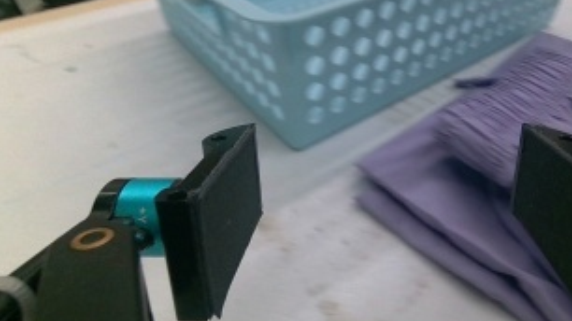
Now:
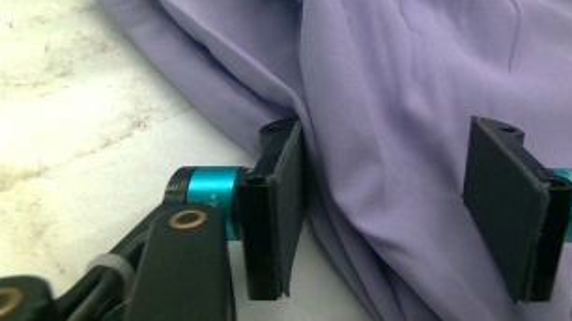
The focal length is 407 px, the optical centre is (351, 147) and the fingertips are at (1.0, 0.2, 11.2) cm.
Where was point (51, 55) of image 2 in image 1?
[350, 245]
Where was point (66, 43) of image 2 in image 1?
[355, 236]
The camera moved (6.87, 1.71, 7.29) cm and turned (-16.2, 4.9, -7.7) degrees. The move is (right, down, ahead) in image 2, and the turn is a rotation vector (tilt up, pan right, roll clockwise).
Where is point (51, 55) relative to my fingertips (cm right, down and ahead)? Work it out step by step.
In image 1: (350, 245)
Lens distortion: small
Corrected for the turn = (350, 245) rotated by (16.2, -4.9, 7.7) degrees = (310, 125)
Parallax in x = 310 - 51 = 259 px
Pixels from centre = 310 - 351 = -41 px
Depth = (focal length * move right - pixels from centre * move ahead) / parallax = (407 * 6.87 - (-41) * 7.29) / 259 = (2796.09 - (-298.89)) / 259 = 3094.98 / 259 = 11.9 cm
Right of the camera ~ -8.9 cm
Down from the camera ~ -2.8 cm
Offset = (right, down, depth) - fingertips = (-8.9, -2.8, 11.9) - (1.0, 0.2, 11.2) = (-9.9, -3.0, 0.7) cm
If I closed now, would that point be between the fingertips? no
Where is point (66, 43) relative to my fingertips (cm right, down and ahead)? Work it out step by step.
In image 1: (355, 236)
Lens distortion: small
Corrected for the turn = (355, 236) rotated by (16.2, -4.9, 7.7) degrees = (316, 117)
Parallax in x = 316 - 66 = 250 px
Pixels from centre = 316 - 351 = -35 px
Depth = (focal length * move right - pixels from centre * move ahead) / parallax = (407 * 6.87 - (-35) * 7.29) / 250 = (2796.09 - (-255.15)) / 250 = 3051.24 / 250 = 12.2 cm
Right of the camera ~ -8.7 cm
Down from the camera ~ -3.2 cm
Offset = (right, down, depth) - fingertips = (-8.7, -3.2, 12.2) - (1.0, 0.2, 11.2) = (-9.7, -3.4, 1.0) cm
If I closed now, would that point be between the fingertips? no
